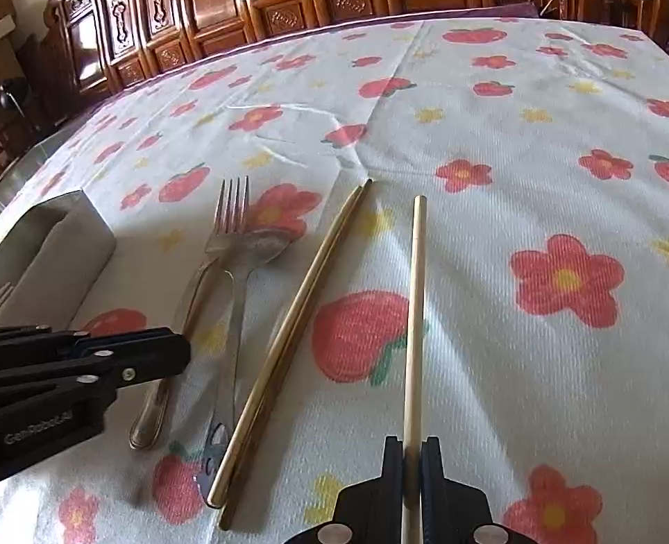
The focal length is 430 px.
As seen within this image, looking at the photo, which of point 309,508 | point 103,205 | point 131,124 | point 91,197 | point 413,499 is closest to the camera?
point 413,499

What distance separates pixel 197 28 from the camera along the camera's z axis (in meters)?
1.291

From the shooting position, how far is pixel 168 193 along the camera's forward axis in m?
0.346

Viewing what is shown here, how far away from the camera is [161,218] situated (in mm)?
318

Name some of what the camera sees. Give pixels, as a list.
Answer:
- pale chopstick (413, 323)

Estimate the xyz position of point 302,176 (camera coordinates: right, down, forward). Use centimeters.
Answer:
(-2.4, -6.7, 29.4)

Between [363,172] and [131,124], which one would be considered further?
[131,124]

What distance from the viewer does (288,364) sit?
0.186 metres

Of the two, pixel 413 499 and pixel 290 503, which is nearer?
pixel 413 499

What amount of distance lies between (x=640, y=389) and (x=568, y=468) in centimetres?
4.6

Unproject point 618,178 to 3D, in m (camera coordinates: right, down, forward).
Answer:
(0.168, -0.065, 0.215)

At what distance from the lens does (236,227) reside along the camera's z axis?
0.887 ft

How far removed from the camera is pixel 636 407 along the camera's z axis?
0.410 ft

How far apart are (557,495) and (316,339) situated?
0.121 m

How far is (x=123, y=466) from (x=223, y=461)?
6.4cm

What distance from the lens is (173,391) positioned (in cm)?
19.6

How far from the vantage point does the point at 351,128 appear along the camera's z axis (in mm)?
328

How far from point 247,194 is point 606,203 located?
0.231m
